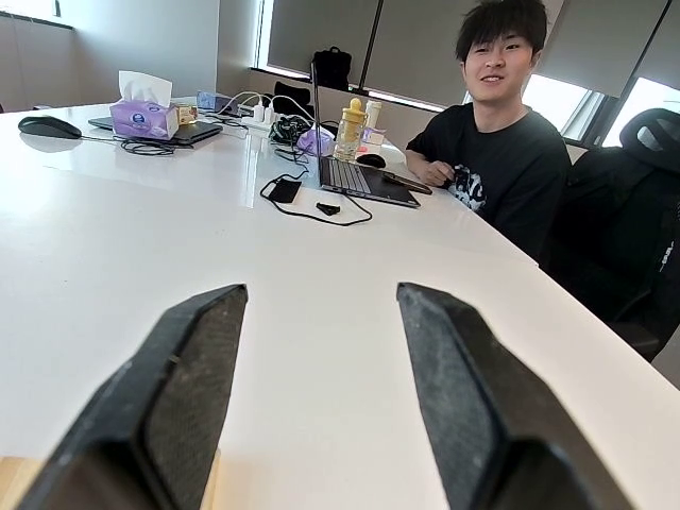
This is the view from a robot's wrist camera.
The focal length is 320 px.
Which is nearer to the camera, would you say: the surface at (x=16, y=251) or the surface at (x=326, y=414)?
Looks like the surface at (x=326, y=414).
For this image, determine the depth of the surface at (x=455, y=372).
Depth: 6.4cm.
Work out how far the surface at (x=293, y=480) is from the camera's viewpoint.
Roughly 18.6cm.
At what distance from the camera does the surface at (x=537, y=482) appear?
Its depth is about 5.1cm.
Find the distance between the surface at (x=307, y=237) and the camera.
It's about 47.0cm away.
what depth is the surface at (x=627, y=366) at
Roughly 36.5cm.
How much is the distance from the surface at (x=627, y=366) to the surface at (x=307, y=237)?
About 41.8cm, straight-line.
